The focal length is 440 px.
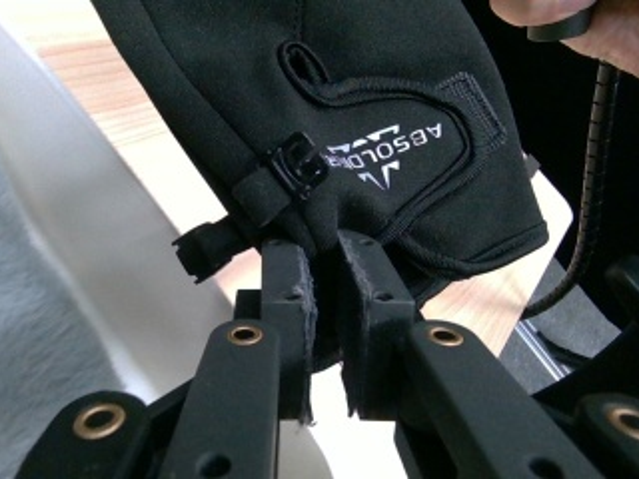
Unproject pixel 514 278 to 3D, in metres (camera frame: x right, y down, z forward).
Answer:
(0.185, 0.037, 0.433)

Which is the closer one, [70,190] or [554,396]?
[70,190]

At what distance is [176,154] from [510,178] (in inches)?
8.72

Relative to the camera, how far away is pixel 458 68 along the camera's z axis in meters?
0.133

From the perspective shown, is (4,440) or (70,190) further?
(70,190)

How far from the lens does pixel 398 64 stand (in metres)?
0.124

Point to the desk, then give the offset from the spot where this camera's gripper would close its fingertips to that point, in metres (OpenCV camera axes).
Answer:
(106, 90), offset (-0.144, -0.109, 0.169)

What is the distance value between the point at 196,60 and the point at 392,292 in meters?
0.061

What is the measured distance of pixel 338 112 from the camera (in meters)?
0.107

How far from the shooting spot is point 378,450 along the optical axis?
26.9 cm

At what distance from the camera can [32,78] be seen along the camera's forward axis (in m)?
0.164

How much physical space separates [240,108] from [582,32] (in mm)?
182

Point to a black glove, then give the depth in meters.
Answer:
(376, 110), 0.115 meters

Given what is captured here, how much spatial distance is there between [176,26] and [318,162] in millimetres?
41

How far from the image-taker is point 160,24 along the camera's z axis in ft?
0.280

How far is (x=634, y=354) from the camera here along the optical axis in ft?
1.638

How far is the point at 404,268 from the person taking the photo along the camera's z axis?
0.409 feet

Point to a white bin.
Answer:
(86, 240)

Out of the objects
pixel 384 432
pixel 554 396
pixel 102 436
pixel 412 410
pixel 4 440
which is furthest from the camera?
pixel 554 396

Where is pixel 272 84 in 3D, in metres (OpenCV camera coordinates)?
(-0.011, -0.034, 0.096)
